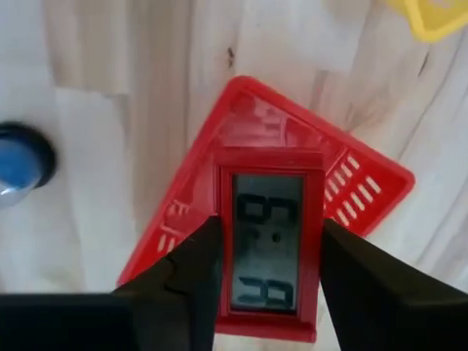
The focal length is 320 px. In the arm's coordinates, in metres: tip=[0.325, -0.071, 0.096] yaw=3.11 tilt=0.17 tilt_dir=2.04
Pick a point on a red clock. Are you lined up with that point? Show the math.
Red clock: pixel (267, 255)
Going straight down, the gripper lands at: (271, 232)
Offset right in the picture ≈ -0.003 m
Offset up in the picture ≈ 0.000 m
Picture right, in the arm's axes = (cos(yaw), sin(yaw)) = (cos(3.11), sin(3.11)) = (-1.000, 0.032)
Picture up, in the arm's axes = (-sin(yaw), cos(yaw)) = (-0.032, -1.000)
Move = offset right · picture right + offset up · picture up = -0.003 · (-1.000, 0.032) + 0.000 · (-0.032, -1.000) = (0.003, 0.000) m
New position = tip + move = (0.325, -0.071) + (0.003, 0.000) = (0.328, -0.071) m
Length of the move = √(0.003² + 0.000²) = 0.003 m
Lined up (within 0.02 m)? 0.003 < 0.02, so yes
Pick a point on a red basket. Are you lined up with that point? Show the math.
Red basket: pixel (371, 190)
Going straight down, the gripper lands at: (271, 232)
Offset right in the picture ≈ 0.071 m
Offset up in the picture ≈ -0.026 m, after correcting for the viewing angle (in raw pixels, the point is above the landing spot)
Picture right, in the arm's axes = (cos(yaw), sin(yaw)) = (cos(3.11), sin(3.11)) = (-1.000, 0.032)
Picture up, in the arm's axes = (-sin(yaw), cos(yaw)) = (-0.032, -1.000)
Move = offset right · picture right + offset up · picture up = 0.071 · (-1.000, 0.032) + (-0.026) · (-0.032, -1.000) = (-0.070, 0.028) m
New position = tip + move = (0.325, -0.071) + (-0.070, 0.028) = (0.255, -0.043) m
Length of the move = √((-0.070)² + 0.028²) = 0.075 m
Lined up (within 0.02 m)? 0.075 ≥ 0.02, so no
